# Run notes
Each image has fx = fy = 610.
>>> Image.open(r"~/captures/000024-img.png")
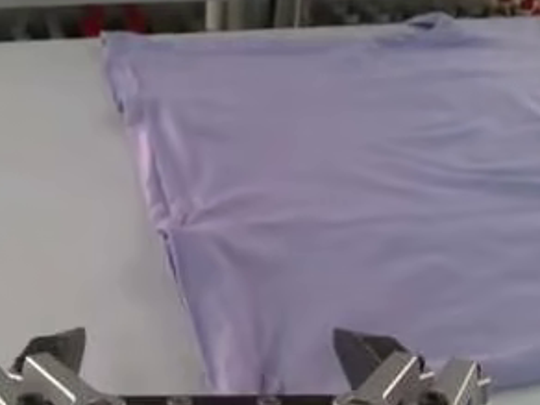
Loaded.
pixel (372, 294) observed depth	0.291 m.
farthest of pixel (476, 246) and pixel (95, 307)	Pixel (476, 246).
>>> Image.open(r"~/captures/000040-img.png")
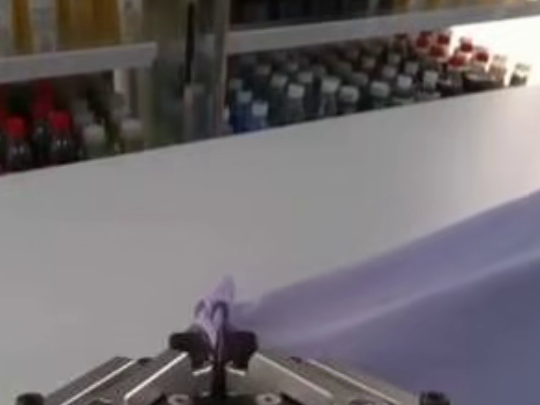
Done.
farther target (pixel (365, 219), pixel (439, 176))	Pixel (439, 176).
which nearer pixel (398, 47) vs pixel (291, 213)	Pixel (291, 213).
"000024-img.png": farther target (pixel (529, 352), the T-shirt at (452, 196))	The T-shirt at (452, 196).
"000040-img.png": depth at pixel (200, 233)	0.429 m.
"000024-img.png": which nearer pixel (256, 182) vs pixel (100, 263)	Pixel (100, 263).
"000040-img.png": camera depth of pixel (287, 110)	1.217 m.
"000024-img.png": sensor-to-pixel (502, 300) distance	0.297 m.
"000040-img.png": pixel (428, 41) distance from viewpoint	1.521 m.
